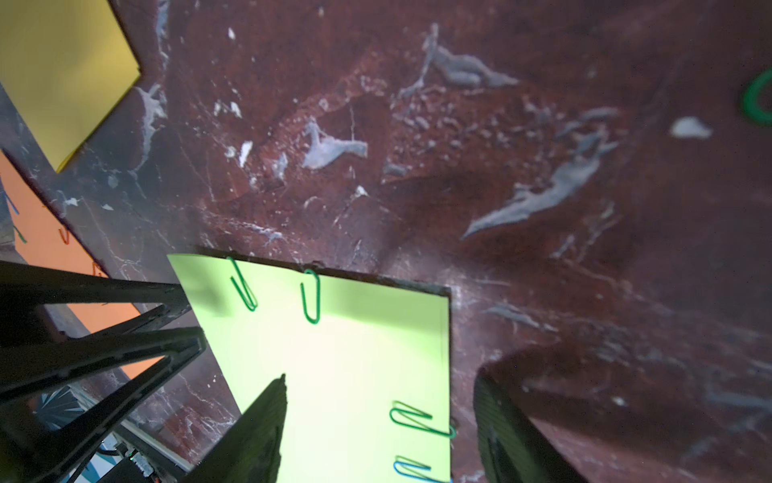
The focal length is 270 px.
A vertical line sweeps across the photo from right to left. Which does it reach last, the orange document at (57, 254) or the yellow document at (360, 361)?
(A) the yellow document
(B) the orange document
B
Dragging both straight at the camera, does the orange document at (57, 254) reach it after the yellow document at (360, 361)?
(A) no
(B) yes
B
Camera's view: is leftward or rightward the way to push the yellow document at (360, 361) so it ends up touching the orange document at (57, 254)?
(A) rightward
(B) leftward
B
In 'the green paperclip at (416, 411) is ___ the camera than the orange document at (57, 254)', which phrase, farther from or closer to, would make the sentence right?
(A) farther from
(B) closer to
B
